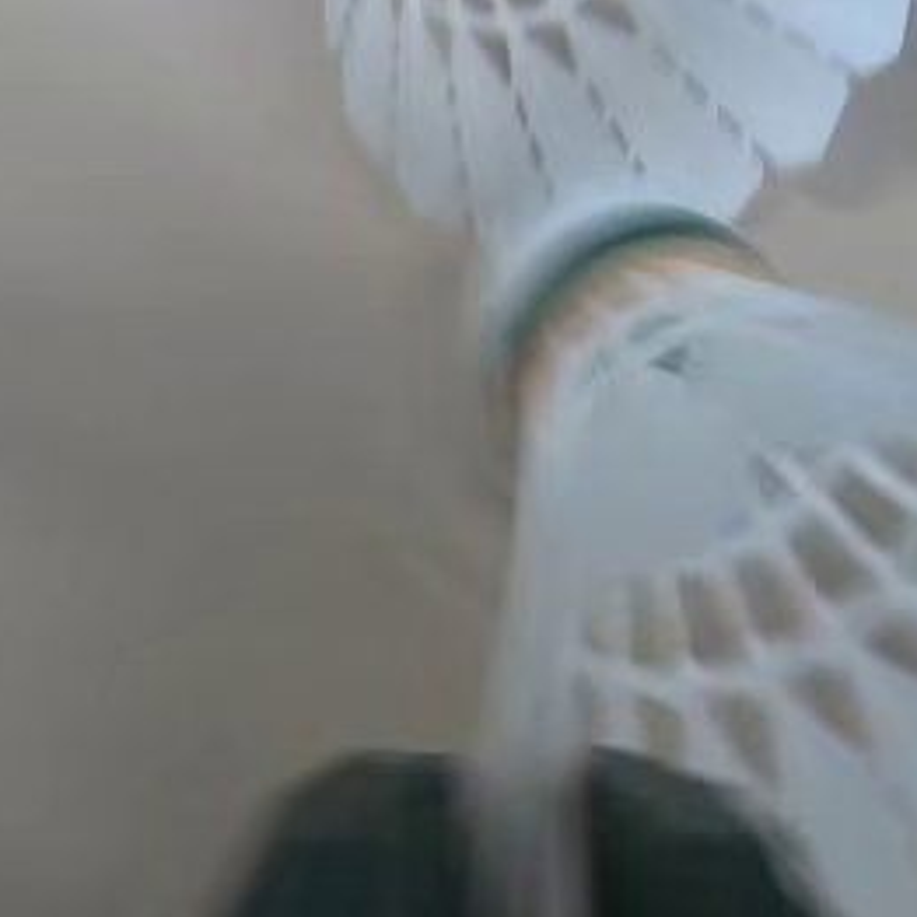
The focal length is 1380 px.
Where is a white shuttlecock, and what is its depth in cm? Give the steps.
Position in the image: (572, 8)
Edges: (327, 29), (901, 29)
Apparent size = 901 − 327 = 574 px
Physical size ≈ 6.6 cm
Depth = focal length × physical size ÷ apparent size = 1380 × 6.6 ÷ 574 = 15.9 cm
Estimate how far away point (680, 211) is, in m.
0.14
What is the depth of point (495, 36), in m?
0.15
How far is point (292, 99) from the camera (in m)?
0.16
